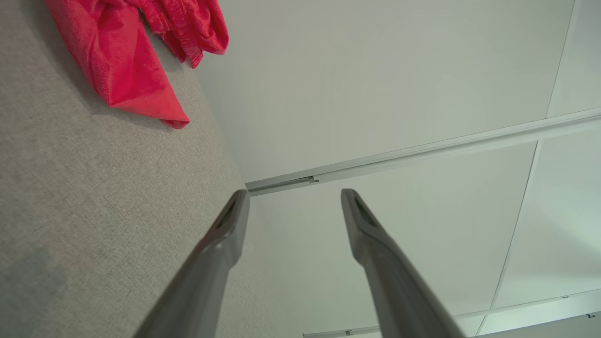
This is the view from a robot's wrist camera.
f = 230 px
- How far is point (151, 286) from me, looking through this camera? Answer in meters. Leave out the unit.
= 0.177
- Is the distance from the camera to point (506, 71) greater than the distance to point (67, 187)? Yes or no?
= Yes
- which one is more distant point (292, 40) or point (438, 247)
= point (438, 247)
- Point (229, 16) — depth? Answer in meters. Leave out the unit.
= 0.551
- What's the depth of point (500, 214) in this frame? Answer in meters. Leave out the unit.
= 0.745
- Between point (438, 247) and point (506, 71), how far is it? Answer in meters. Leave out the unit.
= 0.605
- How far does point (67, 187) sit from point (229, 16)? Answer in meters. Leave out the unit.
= 0.555
